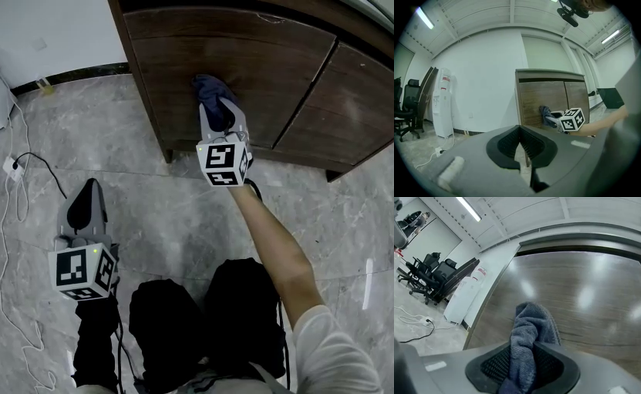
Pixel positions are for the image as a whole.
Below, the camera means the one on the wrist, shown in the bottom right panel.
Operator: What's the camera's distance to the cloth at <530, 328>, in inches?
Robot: 3.9 in
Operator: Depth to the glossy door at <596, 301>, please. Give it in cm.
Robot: 8.4 cm
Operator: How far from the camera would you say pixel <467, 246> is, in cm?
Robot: 280.9 cm
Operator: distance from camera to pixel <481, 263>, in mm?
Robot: 1436 mm
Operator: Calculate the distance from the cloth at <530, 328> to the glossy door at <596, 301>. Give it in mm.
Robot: 107 mm
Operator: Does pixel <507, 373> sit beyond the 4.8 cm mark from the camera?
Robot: yep
